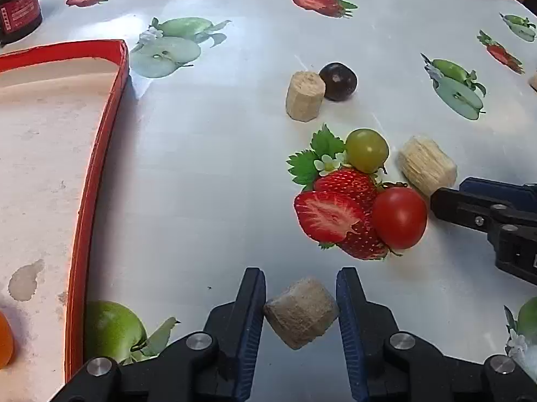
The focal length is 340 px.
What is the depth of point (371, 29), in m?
0.318
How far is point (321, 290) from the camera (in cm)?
11.3
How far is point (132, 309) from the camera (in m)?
0.141
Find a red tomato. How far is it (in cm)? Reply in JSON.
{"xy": [399, 219], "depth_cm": 17.2}
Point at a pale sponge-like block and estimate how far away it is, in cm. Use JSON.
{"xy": [302, 312], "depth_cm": 10.8}
